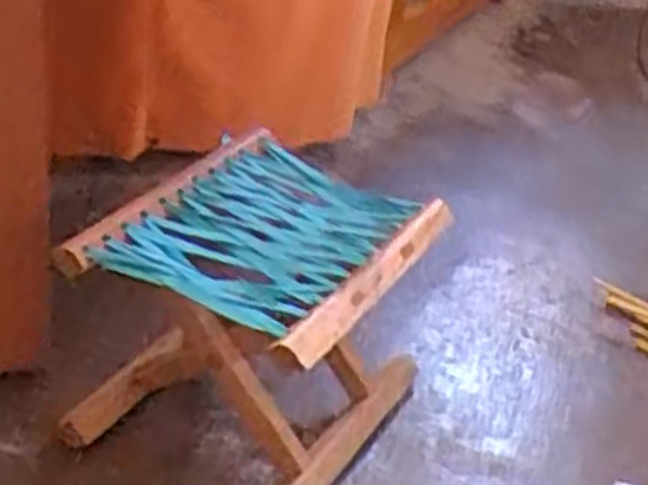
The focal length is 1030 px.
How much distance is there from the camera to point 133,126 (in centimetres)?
122.4

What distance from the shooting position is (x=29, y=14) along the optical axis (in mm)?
858

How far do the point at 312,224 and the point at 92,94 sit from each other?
386 mm

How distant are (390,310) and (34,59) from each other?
0.515m

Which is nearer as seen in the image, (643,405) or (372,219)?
(372,219)

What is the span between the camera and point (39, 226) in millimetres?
950

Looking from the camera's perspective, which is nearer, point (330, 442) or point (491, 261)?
point (330, 442)

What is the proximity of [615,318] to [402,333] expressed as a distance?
0.285 meters

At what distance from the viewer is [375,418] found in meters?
1.045

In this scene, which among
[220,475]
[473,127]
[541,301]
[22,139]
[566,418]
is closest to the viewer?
[22,139]

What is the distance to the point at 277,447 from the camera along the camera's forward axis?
97.5cm

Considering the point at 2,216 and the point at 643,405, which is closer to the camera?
the point at 2,216

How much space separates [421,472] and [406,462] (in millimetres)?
18

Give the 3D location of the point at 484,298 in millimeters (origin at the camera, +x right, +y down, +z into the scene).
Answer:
(197, 69, 1249)

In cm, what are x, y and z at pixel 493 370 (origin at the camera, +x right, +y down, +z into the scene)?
(19.3, 14.6, 115.7)

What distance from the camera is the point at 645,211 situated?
162.6 cm

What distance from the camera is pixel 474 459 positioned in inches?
41.20

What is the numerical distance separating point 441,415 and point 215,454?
0.796 feet

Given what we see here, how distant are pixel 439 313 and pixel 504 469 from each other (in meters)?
0.238

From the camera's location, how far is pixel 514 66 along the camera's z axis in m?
1.735

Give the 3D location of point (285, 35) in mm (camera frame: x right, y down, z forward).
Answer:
(-52, -285, 1430)

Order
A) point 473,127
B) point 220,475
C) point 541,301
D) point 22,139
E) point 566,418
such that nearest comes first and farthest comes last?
point 22,139 → point 220,475 → point 566,418 → point 541,301 → point 473,127

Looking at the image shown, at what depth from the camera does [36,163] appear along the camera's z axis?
0.920m
